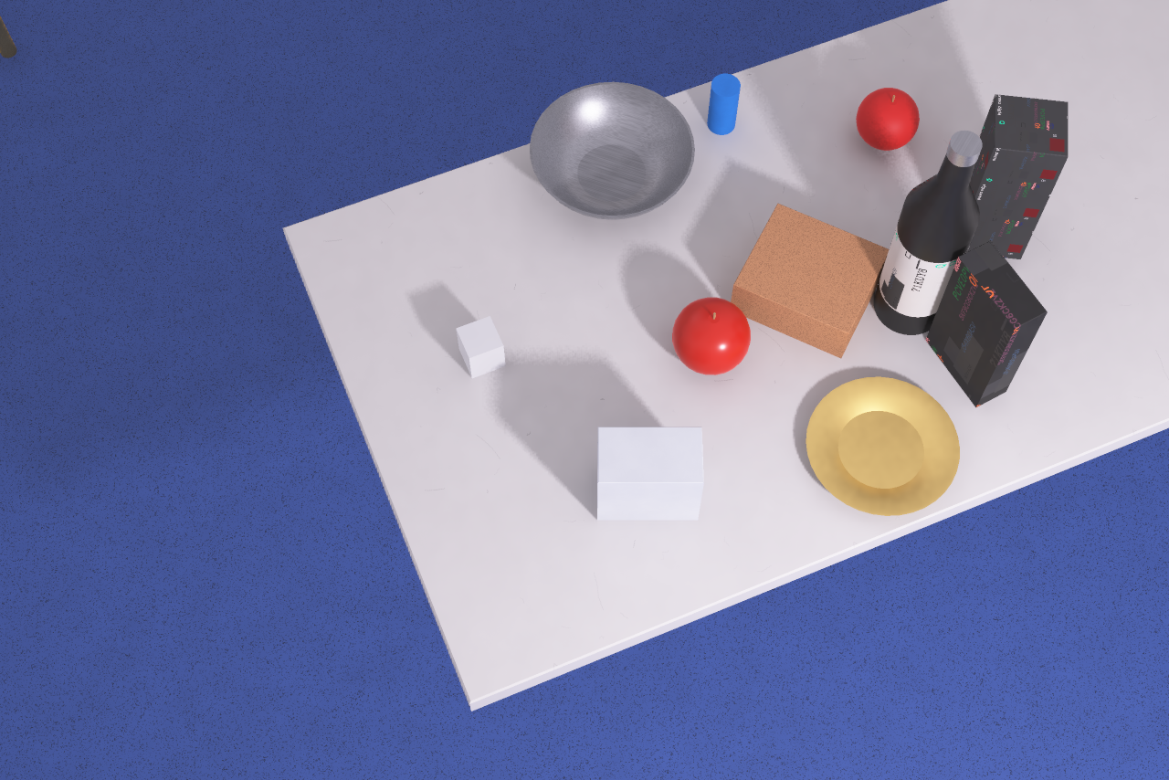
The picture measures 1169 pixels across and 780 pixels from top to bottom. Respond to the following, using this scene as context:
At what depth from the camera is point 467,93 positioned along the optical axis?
8.845 feet

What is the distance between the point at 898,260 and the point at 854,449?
202 millimetres

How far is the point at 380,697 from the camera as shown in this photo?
87.41 inches

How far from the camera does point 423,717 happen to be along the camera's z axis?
2207 mm

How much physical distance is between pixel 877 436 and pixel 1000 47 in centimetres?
55.5

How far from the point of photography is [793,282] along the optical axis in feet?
5.55

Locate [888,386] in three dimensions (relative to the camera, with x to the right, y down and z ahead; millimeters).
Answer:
(323, -3, 1685)

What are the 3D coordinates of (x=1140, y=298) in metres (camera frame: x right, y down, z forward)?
(0.614, -0.101, 1.749)

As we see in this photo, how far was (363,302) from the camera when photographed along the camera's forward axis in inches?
68.83

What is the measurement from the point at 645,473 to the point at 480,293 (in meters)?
0.33

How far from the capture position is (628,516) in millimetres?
1621

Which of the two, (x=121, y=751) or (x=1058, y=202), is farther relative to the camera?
(x=121, y=751)

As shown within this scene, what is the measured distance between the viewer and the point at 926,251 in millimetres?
1581

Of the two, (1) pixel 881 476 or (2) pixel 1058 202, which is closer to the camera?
(1) pixel 881 476

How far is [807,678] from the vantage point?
223.1cm

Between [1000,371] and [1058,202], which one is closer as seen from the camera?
[1000,371]

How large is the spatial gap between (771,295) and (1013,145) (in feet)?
0.95

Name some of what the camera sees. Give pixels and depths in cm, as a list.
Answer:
- plate (882, 446): 166.3 cm
- box (984, 323): 158.4 cm
